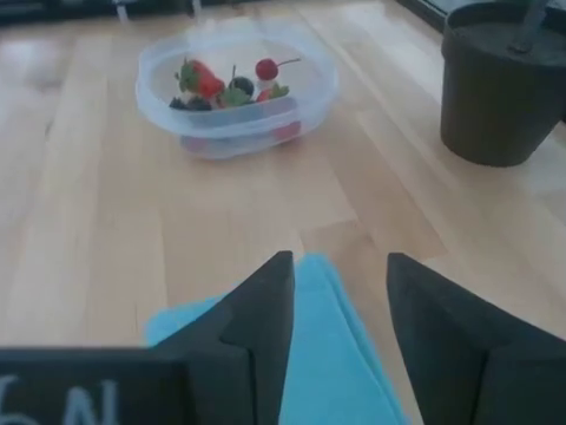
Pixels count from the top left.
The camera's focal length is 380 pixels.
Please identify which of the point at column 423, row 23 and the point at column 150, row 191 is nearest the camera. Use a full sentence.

The nearer to the camera, of the point at column 423, row 23 and the point at column 150, row 191, is the point at column 150, row 191.

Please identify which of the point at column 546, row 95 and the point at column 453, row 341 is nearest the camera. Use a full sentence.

The nearer to the camera, of the point at column 546, row 95 and the point at column 453, row 341, is the point at column 453, row 341.

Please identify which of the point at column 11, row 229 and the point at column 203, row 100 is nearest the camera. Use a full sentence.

The nearer to the camera, of the point at column 11, row 229 and the point at column 203, row 100, is the point at column 11, row 229.

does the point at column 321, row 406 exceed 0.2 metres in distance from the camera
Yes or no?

no

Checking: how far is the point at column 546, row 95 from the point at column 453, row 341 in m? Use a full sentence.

The direct distance between the point at column 546, row 95 and the point at column 453, row 341 works out to 0.257 metres.

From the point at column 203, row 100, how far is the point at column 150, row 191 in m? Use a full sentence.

As the crow flies, the point at column 203, row 100 to the point at column 150, row 191 is 0.103 metres.

